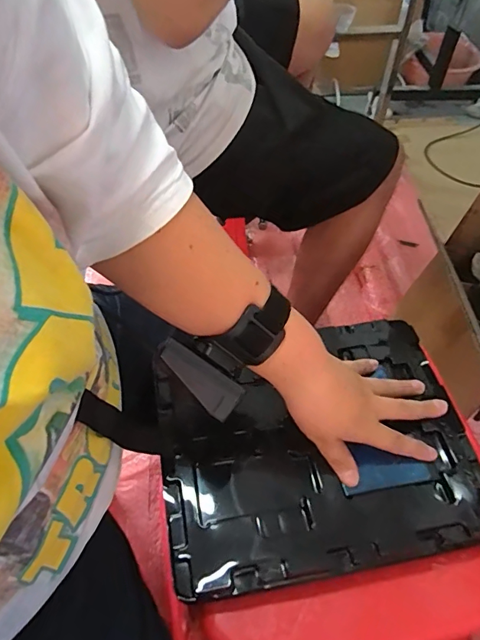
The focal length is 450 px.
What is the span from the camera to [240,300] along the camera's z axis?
0.302 meters

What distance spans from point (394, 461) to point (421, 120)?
1.602 m

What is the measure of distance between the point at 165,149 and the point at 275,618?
36.0 cm

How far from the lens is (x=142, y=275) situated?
0.929ft

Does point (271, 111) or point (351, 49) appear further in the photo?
point (351, 49)

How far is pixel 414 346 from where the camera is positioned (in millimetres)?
472

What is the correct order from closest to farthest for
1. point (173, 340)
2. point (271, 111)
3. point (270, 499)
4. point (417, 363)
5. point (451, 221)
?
point (173, 340) < point (270, 499) < point (417, 363) < point (271, 111) < point (451, 221)

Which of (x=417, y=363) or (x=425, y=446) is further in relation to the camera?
(x=417, y=363)

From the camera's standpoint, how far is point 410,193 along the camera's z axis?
1.353m

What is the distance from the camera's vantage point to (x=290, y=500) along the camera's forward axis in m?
0.387

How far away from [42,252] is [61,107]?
5.9 cm

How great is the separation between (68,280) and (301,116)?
0.555 meters

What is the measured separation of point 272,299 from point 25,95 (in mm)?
200

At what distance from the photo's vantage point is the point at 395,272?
115.5cm

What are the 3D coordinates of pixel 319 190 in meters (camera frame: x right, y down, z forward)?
(0.119, -0.194, 0.679)

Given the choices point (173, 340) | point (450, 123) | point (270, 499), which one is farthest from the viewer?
point (450, 123)

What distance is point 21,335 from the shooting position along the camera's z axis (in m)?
0.170

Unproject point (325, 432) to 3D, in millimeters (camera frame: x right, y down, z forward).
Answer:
(67, 89, 357)

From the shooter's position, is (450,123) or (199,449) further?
(450,123)

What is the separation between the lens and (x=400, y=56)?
5.358 ft

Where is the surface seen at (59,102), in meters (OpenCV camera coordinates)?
(-0.072, -0.087, 0.177)

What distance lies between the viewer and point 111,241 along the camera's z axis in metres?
0.259

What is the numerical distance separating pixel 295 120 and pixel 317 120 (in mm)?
33
